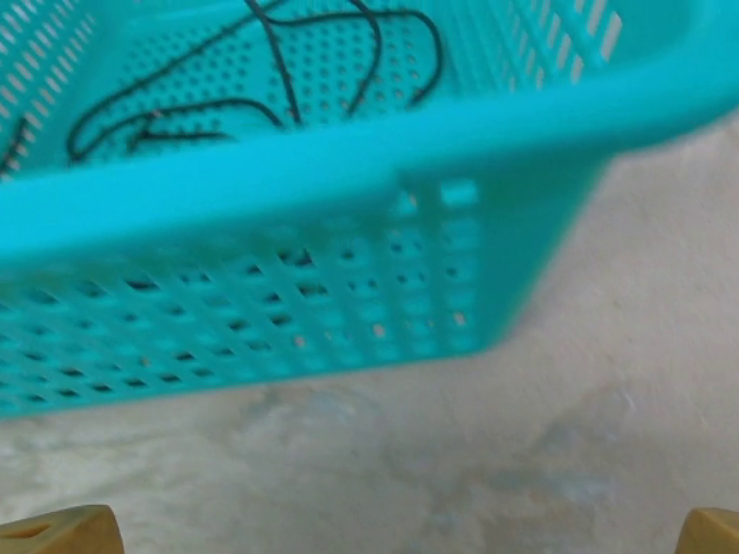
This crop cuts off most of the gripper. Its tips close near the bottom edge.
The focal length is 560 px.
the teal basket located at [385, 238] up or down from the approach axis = up
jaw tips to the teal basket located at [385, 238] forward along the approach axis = 3.1 centimetres
